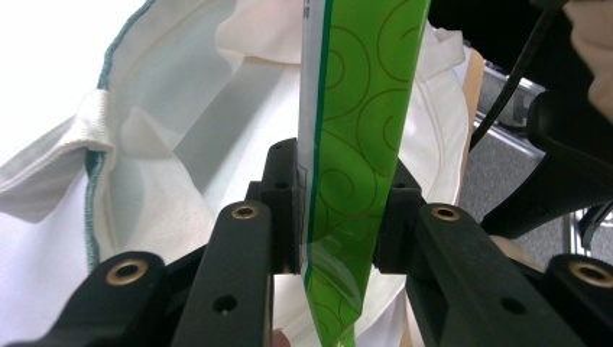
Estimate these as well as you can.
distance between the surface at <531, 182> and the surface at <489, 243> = 43.8 cm
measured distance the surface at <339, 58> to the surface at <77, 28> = 32.3 cm
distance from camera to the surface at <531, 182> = 41.8 cm
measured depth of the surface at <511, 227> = 49.2 cm
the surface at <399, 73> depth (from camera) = 6.8 cm
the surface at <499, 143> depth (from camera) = 123.6 cm
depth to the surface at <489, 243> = 6.7 cm
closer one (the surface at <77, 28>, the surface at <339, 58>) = the surface at <339, 58>
